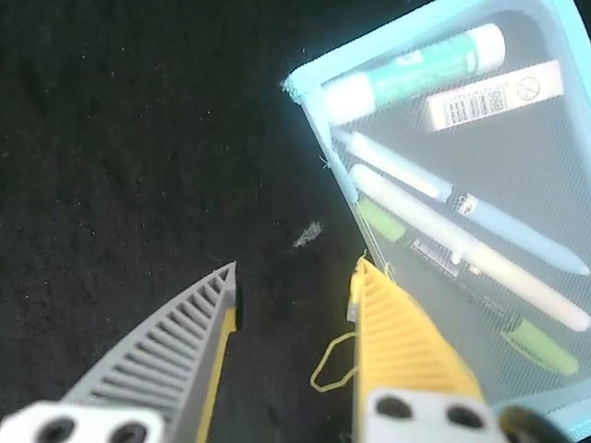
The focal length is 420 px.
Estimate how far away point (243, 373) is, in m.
0.216
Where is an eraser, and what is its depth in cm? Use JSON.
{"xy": [494, 94], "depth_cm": 19.2}
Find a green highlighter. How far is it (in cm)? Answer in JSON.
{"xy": [539, 346], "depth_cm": 20.3}
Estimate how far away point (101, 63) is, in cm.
19.8
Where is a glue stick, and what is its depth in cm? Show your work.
Location: (416, 70)
Edge pixels: (327, 105), (503, 41)
Span in pixels = sqrt((503 - 327)^2 + (105 - 41)^2) = 187 px
True span: about 8.2 cm
Distance from the camera = focal length * true span / span in pixels = 420 * 8.2 / 187 = 18.4 cm
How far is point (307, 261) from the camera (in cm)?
20.9
